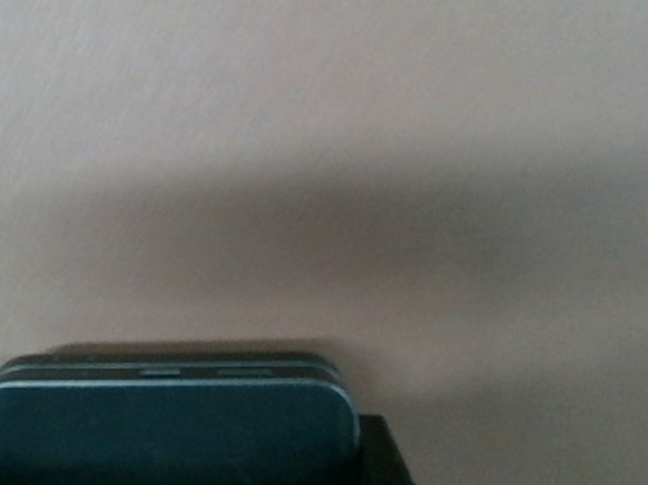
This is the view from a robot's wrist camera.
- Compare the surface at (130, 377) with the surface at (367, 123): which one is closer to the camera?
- The surface at (130, 377).
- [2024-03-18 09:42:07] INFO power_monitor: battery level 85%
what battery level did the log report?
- 85%
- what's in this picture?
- a dark, rounded-corner object with a shiny edge sits in front of a plain greyish-beige surface with soft shadows on it.
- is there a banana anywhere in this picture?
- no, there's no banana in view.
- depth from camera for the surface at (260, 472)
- ~14.1 cm.
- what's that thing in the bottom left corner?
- a dark object with rounded corners and a shiny rim
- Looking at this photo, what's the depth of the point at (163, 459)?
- ~13.8 cm.
